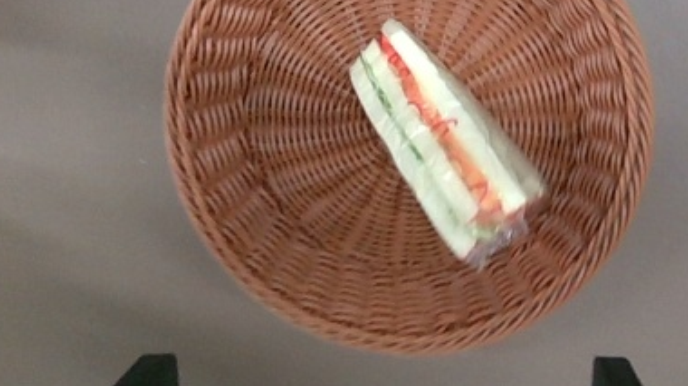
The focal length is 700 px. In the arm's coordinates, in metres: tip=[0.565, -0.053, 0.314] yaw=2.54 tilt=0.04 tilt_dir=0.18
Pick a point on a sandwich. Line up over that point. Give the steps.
Sandwich: at (442, 140)
Spot straight below the gripper: (430, 161)
Gap right in the image ≈ 0.008 m
Gap up in the image ≈ 0.010 m
Image right, in the arm's axes = (cos(yaw), sin(yaw)) = (cos(2.54), sin(2.54)) = (-0.824, 0.566)
Image up, in the arm's axes = (-sin(yaw), cos(yaw)) = (-0.566, -0.824)
Move = gap right × image right + gap up × image up = 0.008 × (-0.824, 0.566) + 0.010 × (-0.566, -0.824) = (-0.012, -0.004) m
Target = tip + move = (0.565, -0.053) + (-0.012, -0.004) = (0.553, -0.057) m
Length of the move = √((-0.012)² + (-0.004)²) = 0.013 m
Already lined up (within 0.02 m)? 0.013 < 0.02, so yes
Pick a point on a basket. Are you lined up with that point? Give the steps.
Basket: at (259, 243)
Spot straight below the gripper: (430, 161)
Gap right in the image ≈ -0.116 m
Gap up in the image ≈ -0.071 m
Image right, in the arm's axes = (cos(yaw), sin(yaw)) = (cos(2.54), sin(2.54)) = (-0.824, 0.566)
Image up, in the arm's axes = (-sin(yaw), cos(yaw)) = (-0.566, -0.824)
Move = gap right × image right + gap up × image up = -0.116 × (-0.824, 0.566) + (-0.071) × (-0.566, -0.824) = (0.136, -0.007) m
Target = tip + move = (0.565, -0.053) + (0.136, -0.007) = (0.701, -0.060) m
Length of the move = √(0.136² + (-0.007)²) = 0.136 m
Lined up (within 0.02 m)? 0.136 ≥ 0.02, so no
